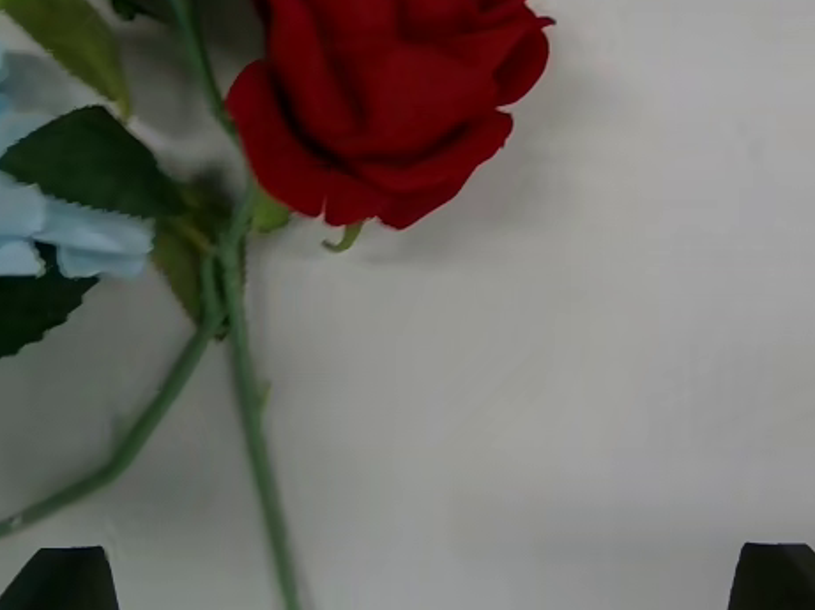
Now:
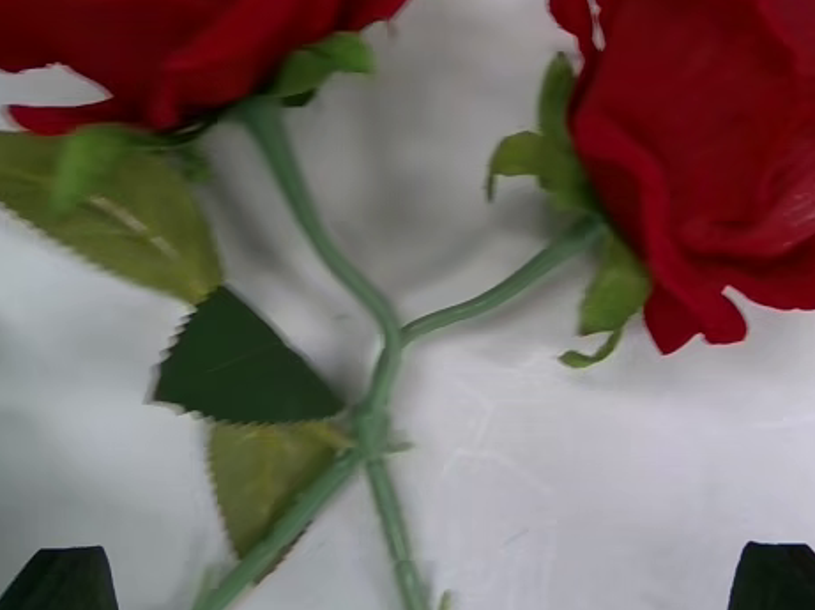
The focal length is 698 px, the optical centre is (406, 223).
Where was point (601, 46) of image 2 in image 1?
moved
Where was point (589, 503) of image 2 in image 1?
[650, 189]
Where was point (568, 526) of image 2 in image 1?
[635, 212]
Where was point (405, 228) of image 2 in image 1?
out of view
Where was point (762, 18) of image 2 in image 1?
moved
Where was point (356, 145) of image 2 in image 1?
out of view
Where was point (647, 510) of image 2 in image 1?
[703, 185]
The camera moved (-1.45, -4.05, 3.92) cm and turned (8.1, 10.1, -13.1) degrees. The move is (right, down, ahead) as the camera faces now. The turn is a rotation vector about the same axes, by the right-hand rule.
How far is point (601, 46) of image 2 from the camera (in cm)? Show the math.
Match in image 1: it moved, so can't triangulate
Estimated depth: about 14.3 cm
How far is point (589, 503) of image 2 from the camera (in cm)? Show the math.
Match in image 1: (650, 189)
Lens distortion: small
Without the rotation = (650, 189) rotated by (-8.1, -10.1, 13.1) degrees = (511, 327)
Shift in y = 327 - 503 = -176 px
Pixels from centre = 327 - 223 = 104 px
Depth = (focal length * move down - pixels from centre * move ahead) / shift = (698 * (-4.05) - 104 * 3.92) / (-176) = (-2826.9 - 407.68) / (-176) = -3234.58 / (-176) = 18.4 cm
